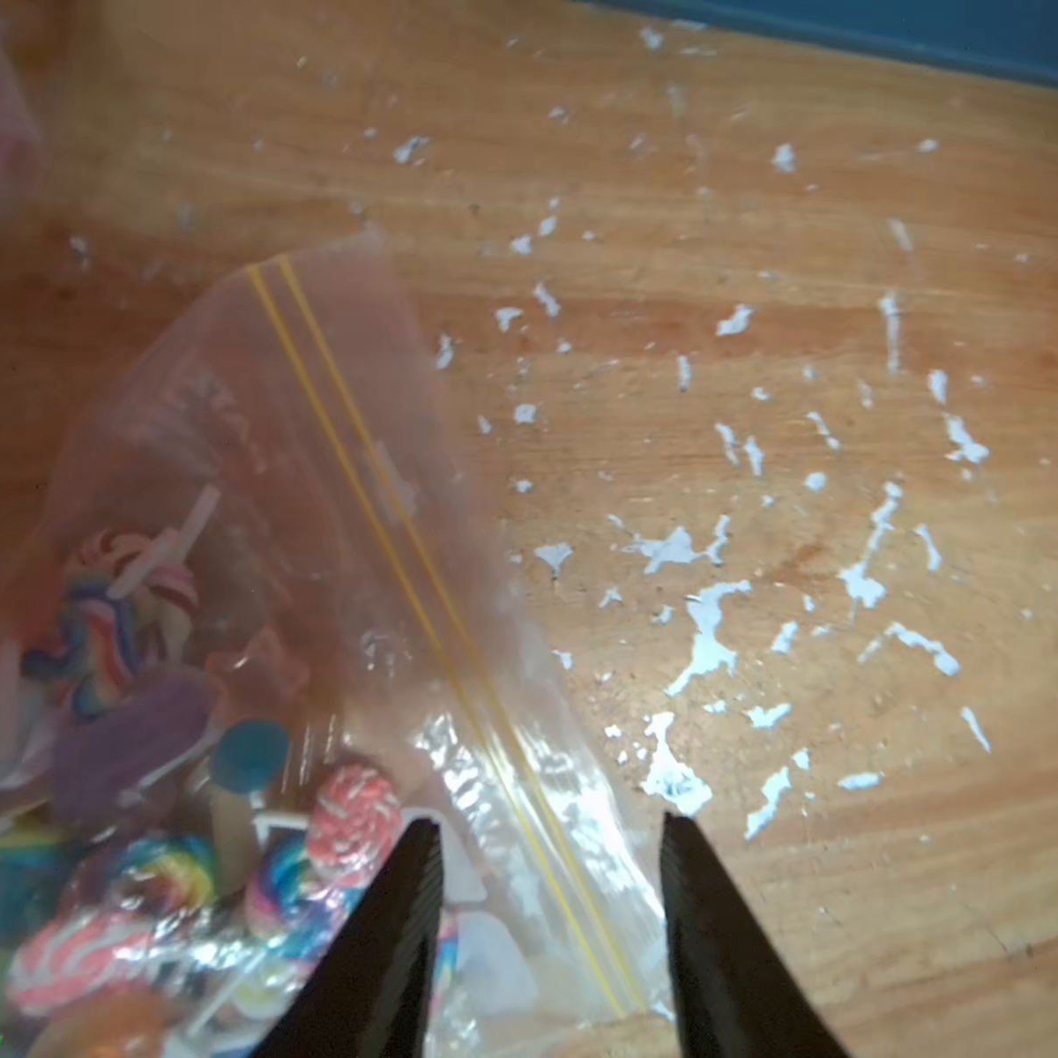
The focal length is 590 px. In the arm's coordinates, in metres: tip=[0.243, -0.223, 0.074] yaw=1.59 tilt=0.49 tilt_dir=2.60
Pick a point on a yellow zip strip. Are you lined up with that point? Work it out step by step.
Yellow zip strip: at (254, 273)
Where the gripper would land: (479, 705)
Error right in the picture ≈ -0.050 m
Error up in the picture ≈ 0.099 m
Picture right, in the arm's axes = (cos(yaw), sin(yaw)) = (cos(1.59), sin(1.59)) = (-0.019, 1.000)
Picture up, in the arm's axes = (-sin(yaw), cos(yaw)) = (-1.000, -0.019)
Move = error right * picture right + error up * picture up = -0.050 * (-0.019, 1.000) + 0.099 * (-1.000, -0.019) = (-0.098, -0.052) m
Goal = tip + move = (0.243, -0.223) + (-0.098, -0.052) = (0.145, -0.275) m
Length of the move = sqrt((-0.098)^2 + (-0.052)^2) = 0.111 m
Lined up (within 0.02 m)? 0.111 >= 0.02, so no
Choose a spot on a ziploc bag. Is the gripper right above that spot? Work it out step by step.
Ziploc bag: at (118, 751)
Where the gripper would land: (479, 705)
Error right in the picture ≈ -0.076 m
Error up in the picture ≈ 0.004 m
Picture right, in the arm's axes = (cos(yaw), sin(yaw)) = (cos(1.59), sin(1.59)) = (-0.019, 1.000)
Picture up, in the arm's axes = (-sin(yaw), cos(yaw)) = (-1.000, -0.019)
Move = error right * picture right + error up * picture up = -0.076 * (-0.019, 1.000) + 0.004 * (-1.000, -0.019) = (-0.003, -0.076) m
Goal = tip + move = (0.243, -0.223) + (-0.003, -0.076) = (0.240, -0.299) m
Length of the move = sqrt((-0.003)^2 + (-0.076)^2) = 0.076 m
Lined up (within 0.02 m)? 0.076 >= 0.02, so no
